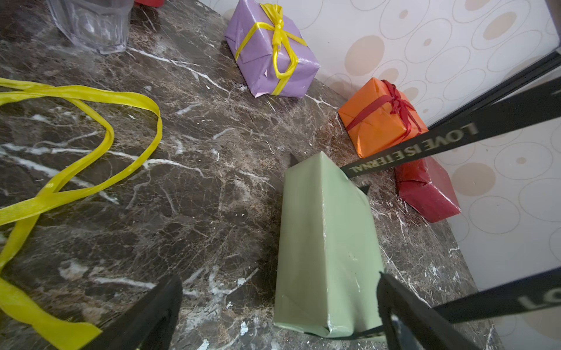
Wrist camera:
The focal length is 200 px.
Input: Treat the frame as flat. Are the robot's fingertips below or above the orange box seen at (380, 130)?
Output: below
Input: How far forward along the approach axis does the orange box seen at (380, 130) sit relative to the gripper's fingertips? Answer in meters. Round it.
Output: 0.36 m
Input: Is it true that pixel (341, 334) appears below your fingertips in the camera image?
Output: yes
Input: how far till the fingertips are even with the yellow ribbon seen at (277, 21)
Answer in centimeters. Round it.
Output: 35 cm
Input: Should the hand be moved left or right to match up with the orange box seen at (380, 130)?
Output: right
